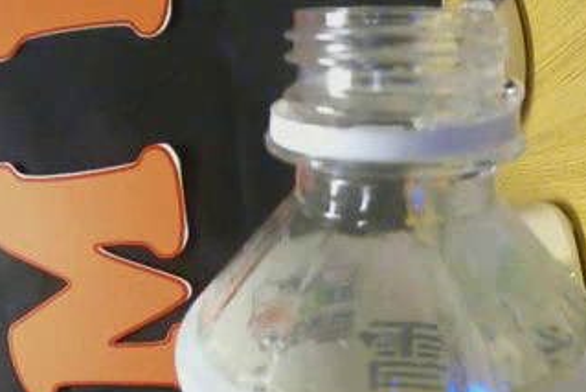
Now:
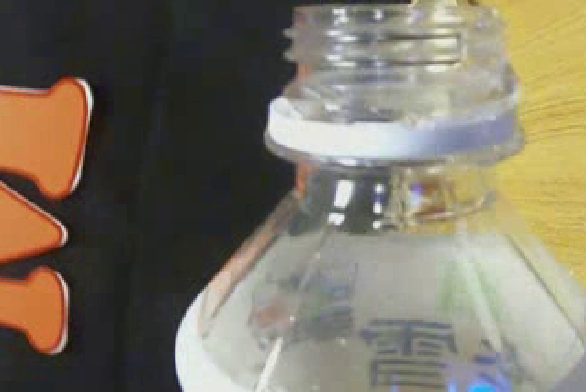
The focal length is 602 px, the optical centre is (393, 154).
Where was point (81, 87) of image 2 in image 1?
[165, 150]
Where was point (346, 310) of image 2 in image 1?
moved
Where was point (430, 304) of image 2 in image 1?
moved
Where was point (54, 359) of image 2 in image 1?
out of view
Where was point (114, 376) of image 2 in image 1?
out of view
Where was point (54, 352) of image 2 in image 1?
out of view
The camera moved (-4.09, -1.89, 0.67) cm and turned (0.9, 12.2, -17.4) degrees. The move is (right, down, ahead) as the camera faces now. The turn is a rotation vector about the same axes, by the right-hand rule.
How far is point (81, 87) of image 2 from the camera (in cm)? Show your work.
Same point in image 1: (165, 150)
Lens distortion: too large to triangulate
Depth by eye ≈ 59.4 cm
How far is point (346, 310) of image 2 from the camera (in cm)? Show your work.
Same point in image 1: it moved, so can't triangulate
Depth by eye ≈ 7.6 cm
